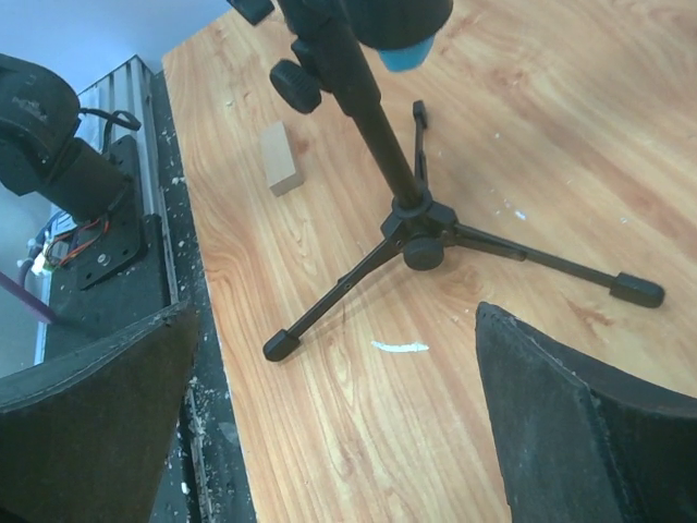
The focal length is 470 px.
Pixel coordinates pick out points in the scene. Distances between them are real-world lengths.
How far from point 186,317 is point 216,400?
0.18m

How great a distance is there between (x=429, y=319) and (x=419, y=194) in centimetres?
7.1

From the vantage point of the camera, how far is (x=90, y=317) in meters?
0.39

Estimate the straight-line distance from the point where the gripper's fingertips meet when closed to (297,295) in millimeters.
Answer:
170

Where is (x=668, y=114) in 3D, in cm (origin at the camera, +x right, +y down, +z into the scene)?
(18.9, -8.6, 27.2)

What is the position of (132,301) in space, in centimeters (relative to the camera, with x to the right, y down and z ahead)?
(-17.4, 3.2, 37.6)

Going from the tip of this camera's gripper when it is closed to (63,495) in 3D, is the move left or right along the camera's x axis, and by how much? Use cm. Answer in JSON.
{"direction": "left", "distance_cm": 4.5}

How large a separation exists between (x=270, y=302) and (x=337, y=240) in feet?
0.21

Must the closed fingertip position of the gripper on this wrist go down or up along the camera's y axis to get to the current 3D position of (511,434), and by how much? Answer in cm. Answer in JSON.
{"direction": "down", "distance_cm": 2.4}

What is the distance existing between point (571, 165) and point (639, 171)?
3.7 centimetres

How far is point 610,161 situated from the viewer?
27.2cm

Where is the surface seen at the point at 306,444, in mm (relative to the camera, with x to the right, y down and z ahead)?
(-23, 101, 259)

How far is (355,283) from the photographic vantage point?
281 millimetres

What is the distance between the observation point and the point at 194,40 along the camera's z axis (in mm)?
615

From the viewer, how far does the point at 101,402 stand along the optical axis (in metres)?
0.09

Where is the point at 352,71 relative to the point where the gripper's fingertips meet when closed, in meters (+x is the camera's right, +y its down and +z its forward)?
(0.007, -0.091, 0.031)

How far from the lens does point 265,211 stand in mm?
375

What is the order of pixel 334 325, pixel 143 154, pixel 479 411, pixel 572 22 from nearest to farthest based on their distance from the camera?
1. pixel 479 411
2. pixel 334 325
3. pixel 572 22
4. pixel 143 154

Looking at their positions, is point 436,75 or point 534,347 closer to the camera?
point 534,347

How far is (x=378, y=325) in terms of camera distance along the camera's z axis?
0.916 ft

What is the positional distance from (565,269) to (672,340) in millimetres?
58

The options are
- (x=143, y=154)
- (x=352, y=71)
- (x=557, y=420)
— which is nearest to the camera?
(x=557, y=420)

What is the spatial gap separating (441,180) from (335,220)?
0.261ft

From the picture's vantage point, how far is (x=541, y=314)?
24.2 cm

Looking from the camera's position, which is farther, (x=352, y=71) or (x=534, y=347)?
(x=352, y=71)

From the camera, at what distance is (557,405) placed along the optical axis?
87 mm

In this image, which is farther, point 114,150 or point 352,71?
point 114,150
